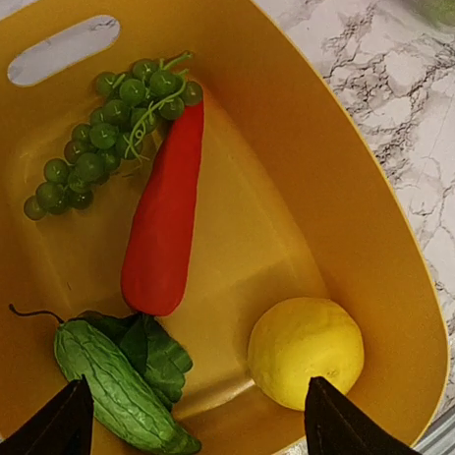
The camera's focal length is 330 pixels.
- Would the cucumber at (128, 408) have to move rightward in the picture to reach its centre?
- Yes.
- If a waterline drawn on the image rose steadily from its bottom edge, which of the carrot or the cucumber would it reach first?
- The cucumber.
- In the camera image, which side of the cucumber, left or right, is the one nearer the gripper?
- Right.
